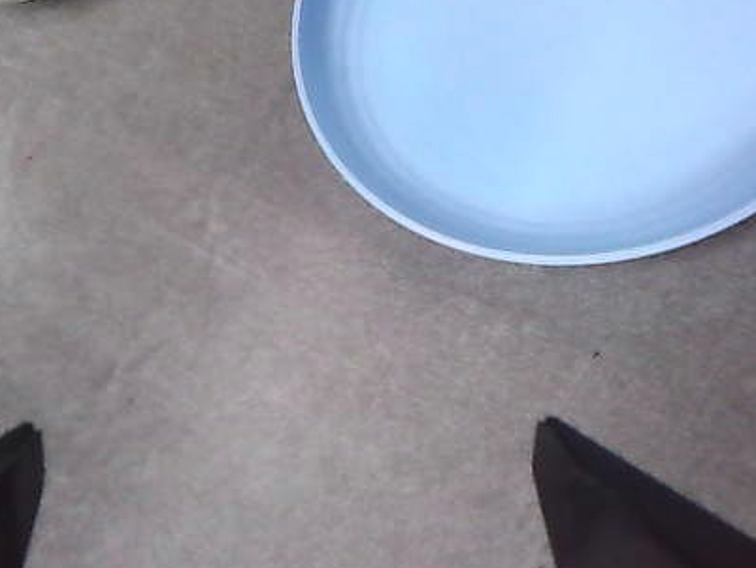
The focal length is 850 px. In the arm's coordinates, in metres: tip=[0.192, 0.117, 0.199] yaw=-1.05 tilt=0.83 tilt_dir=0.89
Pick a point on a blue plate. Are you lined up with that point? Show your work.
Blue plate: at (585, 12)
Going straight down, the gripper lands at: (489, 532)
Error right in the image ≈ 0.052 m
Error up in the image ≈ 0.180 m
Image right, in the arm's axes = (cos(yaw), sin(yaw)) = (cos(-1.05), sin(-1.05)) = (0.498, -0.867)
Image up, in the arm's axes = (-sin(yaw), cos(yaw)) = (0.867, 0.498)
Move = error right × image right + error up × image up = 0.052 × (0.498, -0.867) + 0.180 × (0.867, 0.498) = (0.182, 0.045) m
New position = tip + move = (0.192, 0.117) + (0.182, 0.045) = (0.374, 0.162) m
Length of the move = √(0.182² + 0.045²) = 0.187 m
Lined up (within 0.02 m)? 0.187 ≥ 0.02, so no
